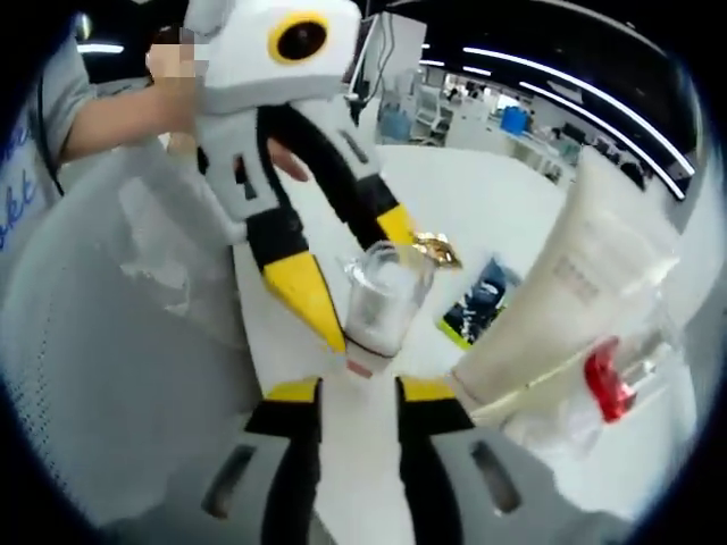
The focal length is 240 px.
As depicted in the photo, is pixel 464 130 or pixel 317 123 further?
pixel 464 130

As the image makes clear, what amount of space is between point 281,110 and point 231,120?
1.22 inches

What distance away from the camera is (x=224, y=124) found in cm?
8.5

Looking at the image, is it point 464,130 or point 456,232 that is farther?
point 464,130

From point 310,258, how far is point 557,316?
0.358ft

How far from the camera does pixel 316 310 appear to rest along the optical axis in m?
0.096

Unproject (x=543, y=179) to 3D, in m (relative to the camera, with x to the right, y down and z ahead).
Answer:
(0.769, -0.386, 0.732)

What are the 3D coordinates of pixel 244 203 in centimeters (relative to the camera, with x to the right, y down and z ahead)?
(-4.8, -2.8, 8.8)

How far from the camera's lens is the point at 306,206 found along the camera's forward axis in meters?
0.334

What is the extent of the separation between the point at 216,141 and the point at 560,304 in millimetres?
169

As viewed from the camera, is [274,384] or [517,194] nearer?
[274,384]

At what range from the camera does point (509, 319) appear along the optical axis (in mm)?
102

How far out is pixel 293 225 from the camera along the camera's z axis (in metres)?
0.095

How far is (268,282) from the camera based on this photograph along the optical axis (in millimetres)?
91

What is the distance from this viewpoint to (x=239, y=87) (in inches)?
2.85

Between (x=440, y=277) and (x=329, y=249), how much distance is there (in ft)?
0.428

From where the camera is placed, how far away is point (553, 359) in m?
0.077
